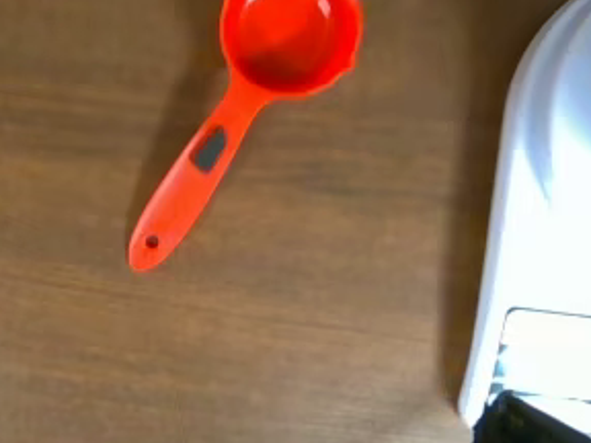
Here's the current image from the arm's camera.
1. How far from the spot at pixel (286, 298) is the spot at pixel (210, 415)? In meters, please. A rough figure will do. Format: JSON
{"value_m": 0.06}
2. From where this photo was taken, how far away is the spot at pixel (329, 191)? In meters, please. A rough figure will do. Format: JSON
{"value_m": 0.32}
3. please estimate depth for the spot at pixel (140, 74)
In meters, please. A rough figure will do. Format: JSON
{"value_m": 0.29}
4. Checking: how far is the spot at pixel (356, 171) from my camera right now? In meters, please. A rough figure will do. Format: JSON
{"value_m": 0.32}
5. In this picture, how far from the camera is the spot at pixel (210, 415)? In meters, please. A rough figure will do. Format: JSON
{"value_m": 0.31}
